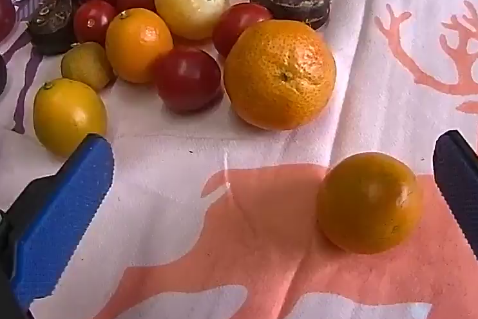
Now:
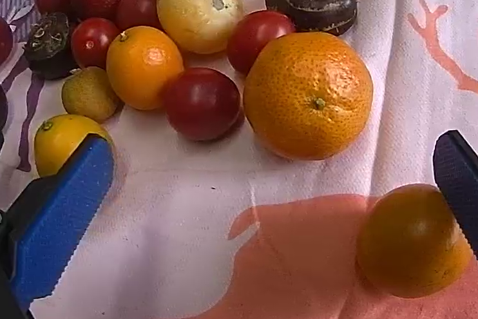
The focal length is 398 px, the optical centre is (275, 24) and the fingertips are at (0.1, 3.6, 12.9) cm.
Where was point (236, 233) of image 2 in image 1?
[208, 192]
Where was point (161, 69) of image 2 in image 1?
[154, 46]
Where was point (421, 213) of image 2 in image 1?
[375, 176]
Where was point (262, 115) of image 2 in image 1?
[238, 84]
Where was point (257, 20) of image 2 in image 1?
[241, 10]
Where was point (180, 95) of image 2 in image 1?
[168, 69]
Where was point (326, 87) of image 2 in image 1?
[294, 63]
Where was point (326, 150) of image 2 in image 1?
[291, 119]
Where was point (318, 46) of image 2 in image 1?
[290, 30]
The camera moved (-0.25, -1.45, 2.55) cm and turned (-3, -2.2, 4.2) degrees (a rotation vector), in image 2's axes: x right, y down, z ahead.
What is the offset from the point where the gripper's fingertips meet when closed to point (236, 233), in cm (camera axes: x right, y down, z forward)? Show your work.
Same point in image 1: (208, 192)
Lens distortion: too large to triangulate
Estimated depth ≈ 13.3 cm
Right of the camera ≈ -1.5 cm
Down from the camera ≈ 7.8 cm
Offset = (right, down, depth) - fingertips = (-1.5, 7.8, 13.3) - (0.1, 3.6, 12.9) = (-1.6, 4.2, 0.4) cm
Is that point where the fingertips would close? no
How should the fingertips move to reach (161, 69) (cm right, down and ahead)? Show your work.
Same point in image 1: (154, 46)
Lens distortion: small
Without the rotation = (154, 46) rotated by (3, 2.2, -4.2) degrees = (172, 33)
Parallax in y = 33 - 69 = -36 px
Pixels from centre = 33 - 24 = 9 px
Depth = (focal length * move down - pixels from centre * move ahead) / parallax = (398 * (-1.45) - 9 * 2.55) / (-36) = (-577.1 - 22.95) / (-36) = -600.05 / (-36) = 16.7 cm
Right of the camera ≈ -5.0 cm
Down from the camera ≈ 2.0 cm
Offset = (right, down, depth) - fingertips = (-5.0, 2.0, 16.7) - (0.1, 3.6, 12.9) = (-5.1, -1.6, 3.8) cm
Is that point where the fingertips would close? no
